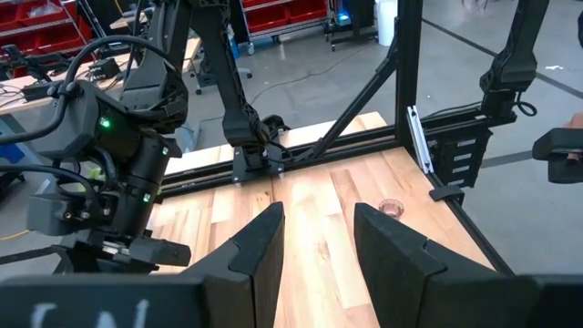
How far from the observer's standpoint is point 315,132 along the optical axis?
834 millimetres

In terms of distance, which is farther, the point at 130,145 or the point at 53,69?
the point at 53,69

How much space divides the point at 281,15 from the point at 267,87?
162.3 cm

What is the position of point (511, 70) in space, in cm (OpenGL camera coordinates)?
(44.6, 19.7, -59.8)

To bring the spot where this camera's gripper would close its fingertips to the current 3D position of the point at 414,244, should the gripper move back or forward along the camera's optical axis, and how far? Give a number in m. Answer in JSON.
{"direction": "back", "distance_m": 0.038}

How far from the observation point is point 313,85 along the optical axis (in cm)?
309.9

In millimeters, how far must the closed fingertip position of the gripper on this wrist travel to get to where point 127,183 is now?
285

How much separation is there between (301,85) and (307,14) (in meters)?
1.711

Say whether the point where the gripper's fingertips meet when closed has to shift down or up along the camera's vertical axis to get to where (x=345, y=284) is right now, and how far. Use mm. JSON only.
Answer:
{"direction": "down", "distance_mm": 171}

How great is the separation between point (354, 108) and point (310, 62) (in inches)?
124.70

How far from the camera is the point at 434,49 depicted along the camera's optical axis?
10.457 ft

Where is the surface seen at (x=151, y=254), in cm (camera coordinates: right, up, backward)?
(-13.9, -8.6, -28.6)

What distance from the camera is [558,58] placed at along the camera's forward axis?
8.450 ft

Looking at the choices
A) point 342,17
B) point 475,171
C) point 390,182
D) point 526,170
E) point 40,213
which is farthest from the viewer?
point 342,17

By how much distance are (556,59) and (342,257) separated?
10.557 ft

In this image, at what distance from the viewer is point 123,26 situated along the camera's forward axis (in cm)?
374.9

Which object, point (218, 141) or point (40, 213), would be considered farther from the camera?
point (218, 141)

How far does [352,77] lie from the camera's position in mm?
3077

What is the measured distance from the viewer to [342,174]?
2.232ft

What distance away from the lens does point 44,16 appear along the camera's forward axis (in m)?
3.503

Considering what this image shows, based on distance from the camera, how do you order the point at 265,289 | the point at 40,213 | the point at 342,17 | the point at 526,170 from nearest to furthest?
the point at 265,289 → the point at 40,213 → the point at 526,170 → the point at 342,17

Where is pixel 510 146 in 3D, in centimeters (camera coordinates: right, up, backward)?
(133.0, 12.6, -179.1)

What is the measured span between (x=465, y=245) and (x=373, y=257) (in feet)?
1.622

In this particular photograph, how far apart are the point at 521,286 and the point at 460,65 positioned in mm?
3320

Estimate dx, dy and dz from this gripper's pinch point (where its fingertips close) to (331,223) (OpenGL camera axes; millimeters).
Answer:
(63, -92, -467)

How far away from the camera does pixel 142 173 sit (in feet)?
1.089

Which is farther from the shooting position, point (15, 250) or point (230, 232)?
point (15, 250)
